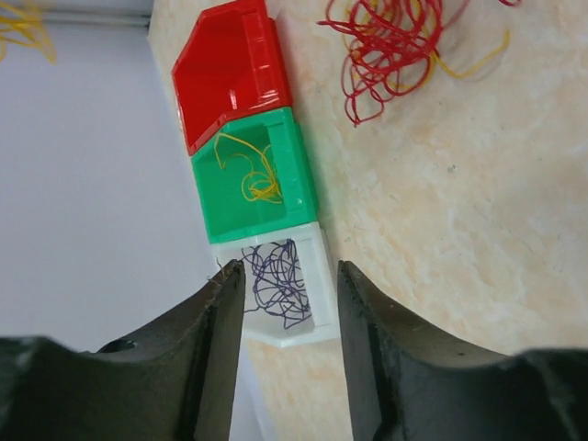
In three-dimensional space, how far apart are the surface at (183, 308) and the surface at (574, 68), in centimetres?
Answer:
24.1 centimetres.
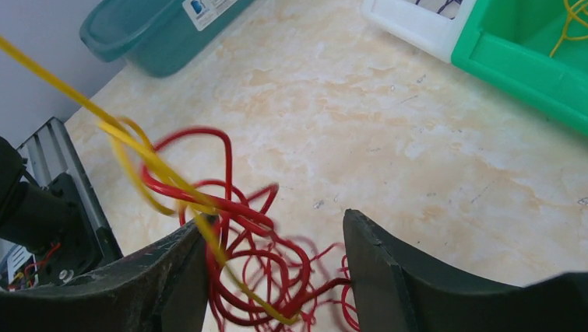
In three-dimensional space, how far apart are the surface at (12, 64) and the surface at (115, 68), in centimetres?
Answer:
15.5 centimetres.
